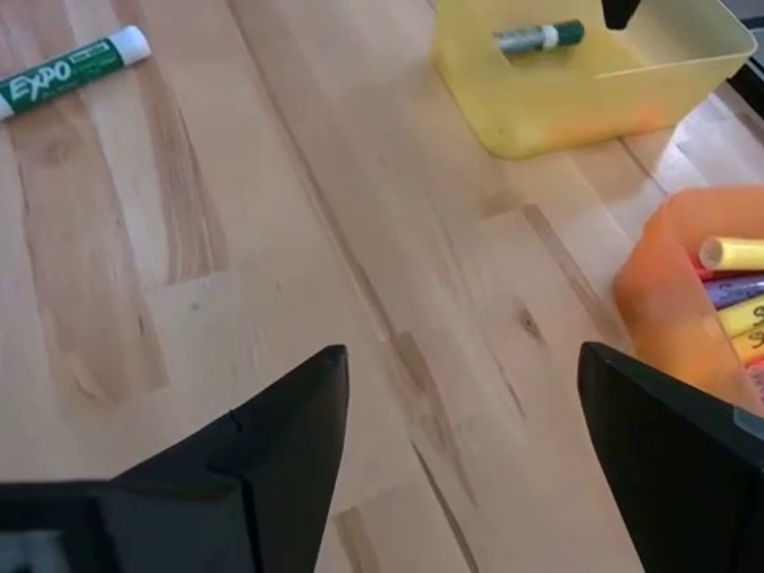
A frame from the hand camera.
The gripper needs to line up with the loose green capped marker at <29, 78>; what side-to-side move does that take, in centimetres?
left by 22.3 centimetres
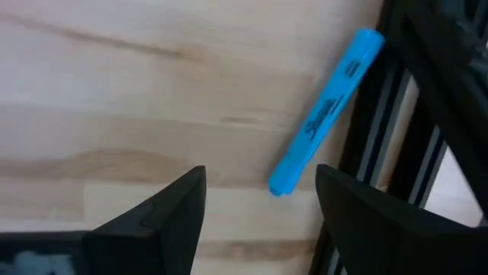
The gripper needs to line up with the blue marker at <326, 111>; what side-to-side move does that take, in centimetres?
right by 4.2 centimetres
